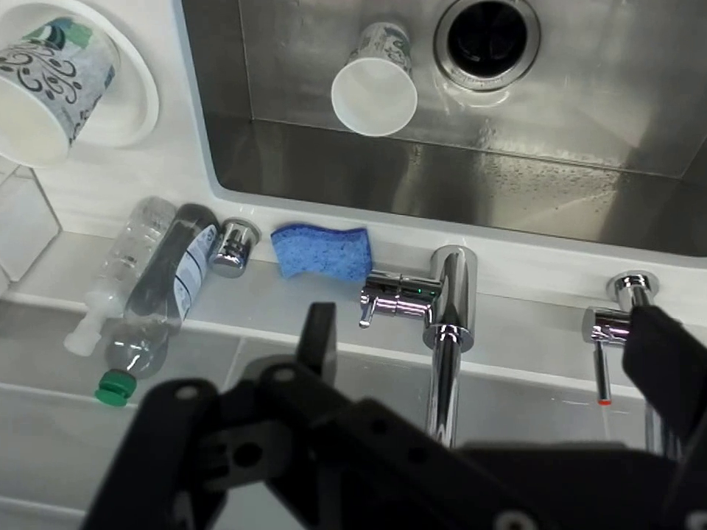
> Please verify whether the lens is less than 0.8 metres from the paper cup at 378,81.
A: No
B: Yes
B
> Tell me the distance from the viewpoint to the point at 194,411.
A: 0.07 metres
B: 0.05 metres
C: 0.03 metres
D: 0.10 metres
D
> Between the point at 61,177 and the paper cup at 378,81, what's the distance?
A: 0.79 metres
B: 0.37 metres
B
> From where the camera stands, is the blue sponge at 321,251 or the point at 518,466 closer?
A: the blue sponge at 321,251
B: the point at 518,466
B
> I'm wondering how far the blue sponge at 321,251 is from the point at 167,165.
A: 0.09 metres
B: 0.19 metres
C: 0.39 metres
B
> Tell me how far it is between the point at 183,154 and the point at 194,411.
A: 0.51 metres
B: 0.30 metres
A
